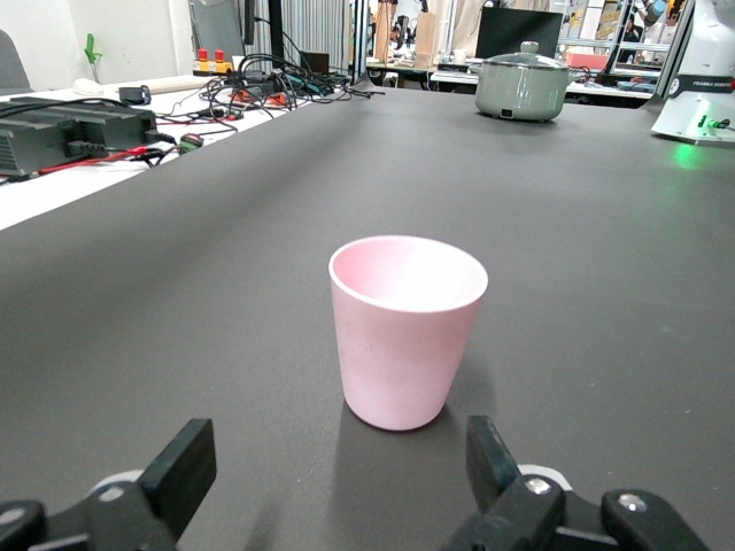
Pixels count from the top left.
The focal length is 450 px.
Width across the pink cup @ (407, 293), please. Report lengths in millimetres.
62 mm
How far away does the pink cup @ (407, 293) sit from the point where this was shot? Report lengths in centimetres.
24.6 cm
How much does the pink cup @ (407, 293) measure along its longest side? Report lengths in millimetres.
100 mm
